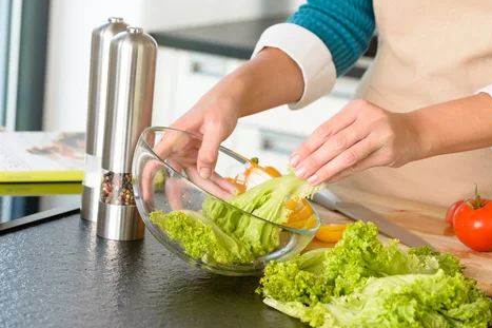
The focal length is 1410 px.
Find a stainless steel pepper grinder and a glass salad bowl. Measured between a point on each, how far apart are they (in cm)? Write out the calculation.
Stainless steel pepper grinder: at (124, 131), depth ~ 152.1 cm
Glass salad bowl: at (216, 207), depth ~ 142.4 cm
Gap in the image plane ~ 13.1 cm
Depth gap = 152.1 - 142.4 = 9.7 cm
Straight-line distance = sqrt(gap in the image plane**2 + depth gap**2) = sqrt(13.1**2 + 9.7**2) = 16.3 cm
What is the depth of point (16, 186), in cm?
171.1
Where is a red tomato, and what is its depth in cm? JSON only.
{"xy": [481, 224], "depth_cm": 157.3}
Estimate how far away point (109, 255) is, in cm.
148.1
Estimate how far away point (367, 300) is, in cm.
134.9
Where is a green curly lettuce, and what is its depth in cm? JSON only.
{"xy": [379, 293], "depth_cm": 132.5}
